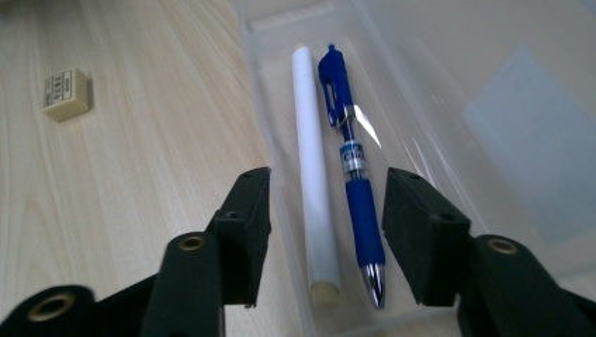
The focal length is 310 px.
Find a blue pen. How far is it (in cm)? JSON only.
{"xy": [332, 65], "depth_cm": 17.5}
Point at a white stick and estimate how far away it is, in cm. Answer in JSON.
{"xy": [321, 252], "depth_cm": 12.4}
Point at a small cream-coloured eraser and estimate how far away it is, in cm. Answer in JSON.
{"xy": [65, 89], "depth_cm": 19.4}
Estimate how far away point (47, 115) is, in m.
0.203
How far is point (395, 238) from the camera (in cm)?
9.0
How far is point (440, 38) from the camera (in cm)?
19.0
